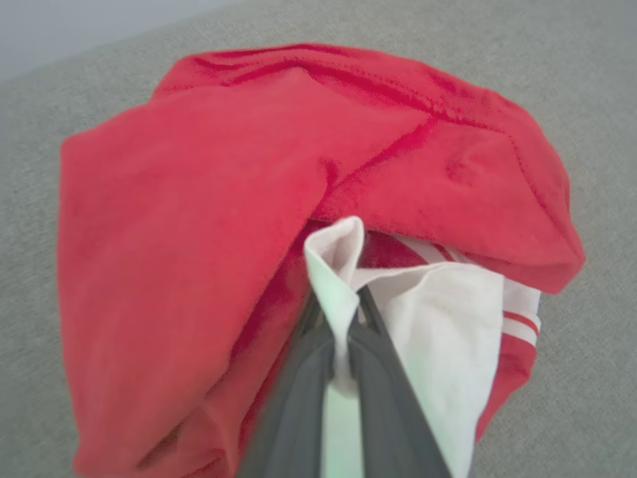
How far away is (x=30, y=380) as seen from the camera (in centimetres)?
15.1

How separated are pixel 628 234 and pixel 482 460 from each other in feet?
0.549

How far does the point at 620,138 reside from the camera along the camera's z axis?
0.210m

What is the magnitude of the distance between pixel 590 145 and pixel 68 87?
343 millimetres

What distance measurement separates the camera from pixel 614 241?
7.35 inches

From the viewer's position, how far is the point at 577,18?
250mm

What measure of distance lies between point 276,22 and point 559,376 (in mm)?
290

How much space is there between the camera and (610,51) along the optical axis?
239 mm

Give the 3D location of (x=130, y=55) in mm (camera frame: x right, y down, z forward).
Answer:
(-124, -121, 217)

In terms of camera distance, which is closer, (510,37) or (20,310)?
(20,310)

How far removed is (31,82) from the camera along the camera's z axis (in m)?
0.204

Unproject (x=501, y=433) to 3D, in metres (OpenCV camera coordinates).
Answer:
(0.090, 0.097, 0.155)

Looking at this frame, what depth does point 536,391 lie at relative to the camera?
161 millimetres

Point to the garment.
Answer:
(188, 219)

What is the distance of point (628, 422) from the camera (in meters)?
0.164

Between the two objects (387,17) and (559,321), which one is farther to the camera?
(387,17)
